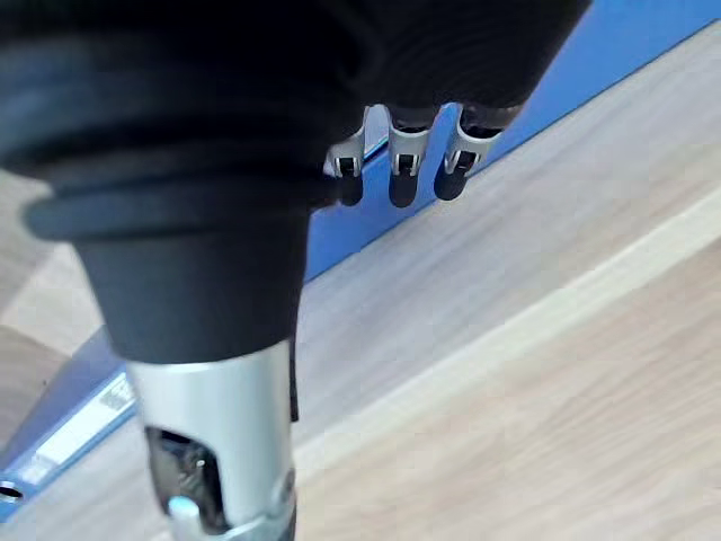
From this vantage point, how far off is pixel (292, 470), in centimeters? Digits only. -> 7.6
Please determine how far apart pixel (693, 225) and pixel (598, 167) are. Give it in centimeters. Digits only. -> 4.8
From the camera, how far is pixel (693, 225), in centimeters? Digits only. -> 12.3
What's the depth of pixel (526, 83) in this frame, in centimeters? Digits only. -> 6.9
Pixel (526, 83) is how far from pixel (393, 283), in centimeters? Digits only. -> 13.1
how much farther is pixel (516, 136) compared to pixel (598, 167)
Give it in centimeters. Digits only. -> 2.8
